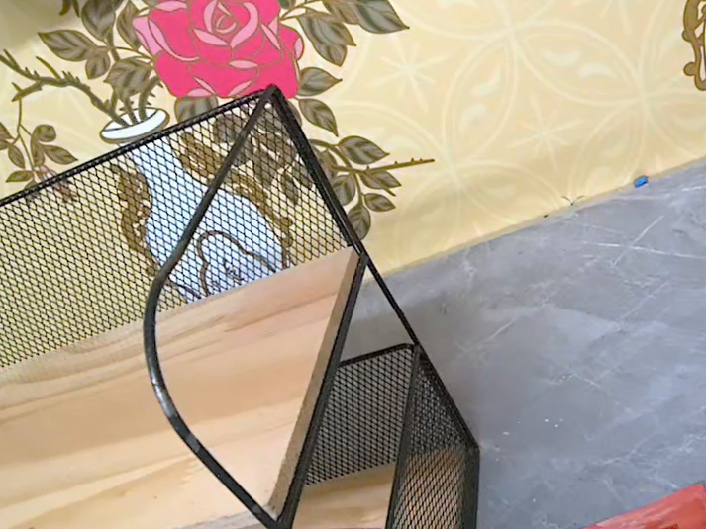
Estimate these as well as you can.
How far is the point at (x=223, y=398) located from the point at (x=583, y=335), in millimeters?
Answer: 269 mm
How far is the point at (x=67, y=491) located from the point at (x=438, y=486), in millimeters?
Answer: 191 mm
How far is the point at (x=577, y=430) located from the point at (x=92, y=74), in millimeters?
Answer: 485 mm
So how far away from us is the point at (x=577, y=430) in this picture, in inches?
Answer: 15.8 in
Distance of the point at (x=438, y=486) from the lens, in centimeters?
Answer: 39.6 cm
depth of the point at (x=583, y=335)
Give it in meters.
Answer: 0.460 m
